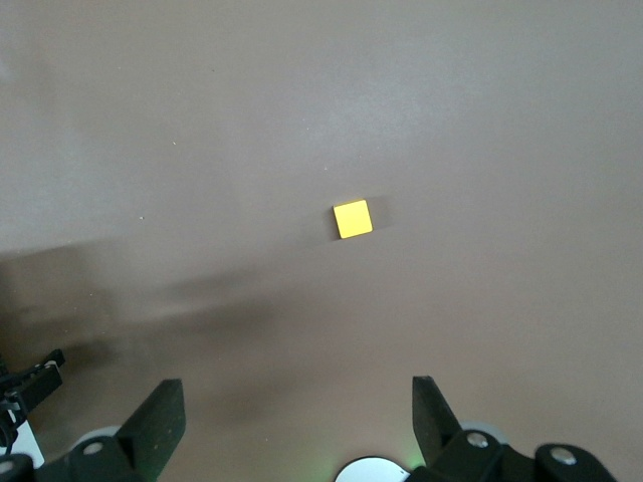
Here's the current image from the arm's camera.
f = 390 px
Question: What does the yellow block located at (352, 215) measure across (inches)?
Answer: I'd estimate 2.0in.

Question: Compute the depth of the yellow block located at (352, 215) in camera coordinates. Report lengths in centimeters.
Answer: Around 60.4cm.

